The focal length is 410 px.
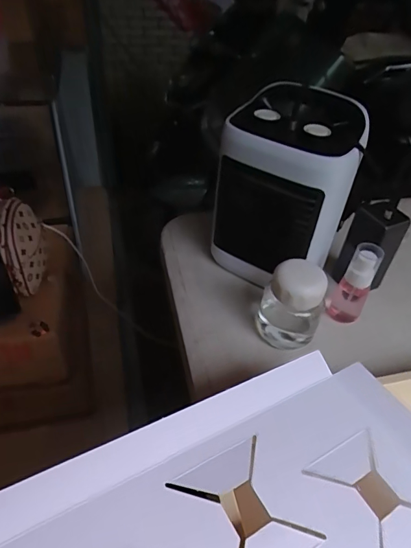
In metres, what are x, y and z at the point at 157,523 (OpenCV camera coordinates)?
(-0.033, 0.170, 0.278)

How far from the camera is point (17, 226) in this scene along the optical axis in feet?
2.965

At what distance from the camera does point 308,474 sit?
1.063 feet

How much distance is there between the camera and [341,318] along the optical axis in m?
0.569

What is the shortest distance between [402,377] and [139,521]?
0.992 ft

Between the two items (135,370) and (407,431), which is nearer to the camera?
(407,431)

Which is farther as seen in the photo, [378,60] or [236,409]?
[378,60]

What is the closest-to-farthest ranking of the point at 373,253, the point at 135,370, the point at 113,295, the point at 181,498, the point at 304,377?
the point at 181,498 → the point at 304,377 → the point at 373,253 → the point at 135,370 → the point at 113,295

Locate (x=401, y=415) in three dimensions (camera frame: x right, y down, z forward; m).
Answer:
(0.184, 0.133, 0.382)

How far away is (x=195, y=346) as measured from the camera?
1.695 ft

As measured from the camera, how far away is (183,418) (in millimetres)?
327

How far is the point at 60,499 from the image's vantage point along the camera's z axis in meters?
0.269

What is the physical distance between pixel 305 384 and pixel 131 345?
1.023 meters

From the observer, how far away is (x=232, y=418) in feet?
1.136

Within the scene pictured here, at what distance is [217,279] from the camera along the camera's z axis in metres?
0.585

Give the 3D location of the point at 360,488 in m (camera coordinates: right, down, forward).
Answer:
(0.123, 0.170, 0.324)

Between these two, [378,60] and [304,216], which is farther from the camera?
[378,60]

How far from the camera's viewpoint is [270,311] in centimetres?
54.2

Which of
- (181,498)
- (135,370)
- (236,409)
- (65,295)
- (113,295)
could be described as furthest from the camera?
(113,295)

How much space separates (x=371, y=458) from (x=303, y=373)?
90 mm

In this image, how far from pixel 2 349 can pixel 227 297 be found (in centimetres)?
57.4

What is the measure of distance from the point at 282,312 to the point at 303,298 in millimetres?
80

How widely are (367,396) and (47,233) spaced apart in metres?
0.901
